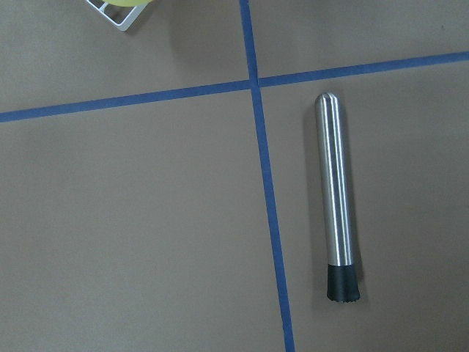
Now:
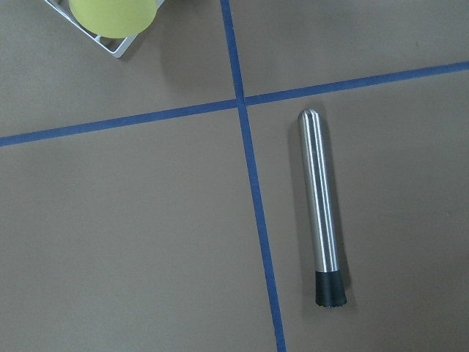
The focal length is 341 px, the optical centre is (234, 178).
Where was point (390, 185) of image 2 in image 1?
[408, 176]
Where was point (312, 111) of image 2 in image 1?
[331, 95]
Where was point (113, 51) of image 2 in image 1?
[118, 23]
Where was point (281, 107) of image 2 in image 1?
[297, 90]
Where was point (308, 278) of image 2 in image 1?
[320, 271]
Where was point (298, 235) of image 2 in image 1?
[311, 226]
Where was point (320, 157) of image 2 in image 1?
[338, 144]
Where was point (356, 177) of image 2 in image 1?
[374, 167]
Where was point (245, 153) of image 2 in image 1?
[257, 138]
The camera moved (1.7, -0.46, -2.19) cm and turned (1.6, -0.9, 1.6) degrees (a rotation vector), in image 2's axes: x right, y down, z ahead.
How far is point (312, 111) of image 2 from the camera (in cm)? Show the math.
Same point in image 1: (331, 95)
Lens distortion: small
Without the rotation = (331, 95) rotated by (-1.6, 0.9, -1.6) degrees = (334, 102)
Parallax in x = 334 - 312 = 22 px
Pixels from centre = 334 - 234 = 100 px
Depth = (focal length * move right - pixels from centre * move ahead) / parallax = (341 * 1.7 - 100 * (-2.19)) / 22 = (579.7 - (-219)) / 22 = 798.7 / 22 = 36.3 cm
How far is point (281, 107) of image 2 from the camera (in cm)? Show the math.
Same point in image 1: (297, 90)
Lens distortion: small
Without the rotation = (297, 90) rotated by (-1.6, 0.9, -1.6) degrees = (300, 98)
Parallax in x = 300 - 281 = 19 px
Pixels from centre = 300 - 234 = 66 px
Depth = (focal length * move right - pixels from centre * move ahead) / parallax = (341 * 1.7 - 66 * (-2.19)) / 19 = (579.7 - (-144.54)) / 19 = 724.24 / 19 = 38.1 cm
